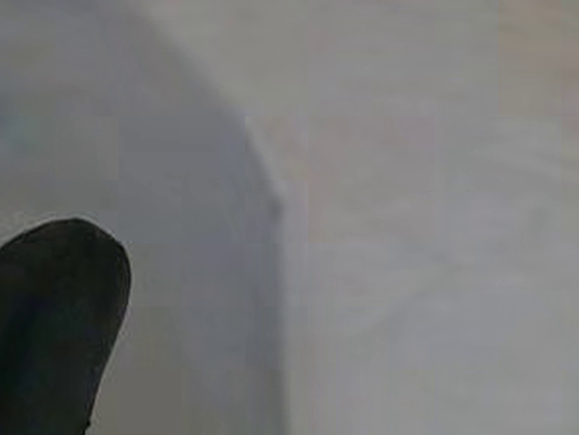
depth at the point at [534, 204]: 52 centimeters.
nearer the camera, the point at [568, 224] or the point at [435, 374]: The point at [435, 374].
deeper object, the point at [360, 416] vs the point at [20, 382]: The point at [360, 416].
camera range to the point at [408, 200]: 52 centimeters.
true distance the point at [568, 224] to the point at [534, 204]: 3 centimeters.
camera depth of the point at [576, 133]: 60 centimeters.
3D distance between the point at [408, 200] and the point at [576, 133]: 17 centimeters.
